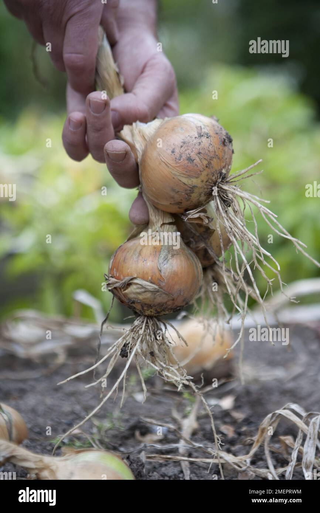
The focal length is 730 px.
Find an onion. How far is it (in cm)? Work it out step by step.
Position in the image: (185, 162)
Edge pixels: (156, 206), (213, 119)
Apparent span = √((213 − 156)² + (206 − 119)²) = 104 px
Actual span ≈ 7.2 cm
Depth = focal length × actual span / apparent span = 730 × 7.2 / 104 = 50.5 cm
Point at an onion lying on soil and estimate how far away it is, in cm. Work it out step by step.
Position in the image: (204, 348)
Edge pixels: (183, 322), (224, 376)
Apparent span = √((224 − 183)² + (376 − 322)²) = 68 px
Actual span ≈ 6.7 cm
Depth = focal length × actual span / apparent span = 730 × 6.7 / 68 = 71.9 cm
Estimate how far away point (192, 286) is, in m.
0.521
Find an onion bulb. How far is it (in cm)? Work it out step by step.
Position in the image: (155, 269)
Edge pixels: (145, 315), (166, 214)
Apparent span = √((166 − 145)² + (315 − 214)²) = 103 px
Actual span ≈ 7.3 cm
Depth = focal length × actual span / apparent span = 730 × 7.3 / 103 = 51.7 cm
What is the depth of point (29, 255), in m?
0.926
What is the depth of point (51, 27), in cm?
54.2
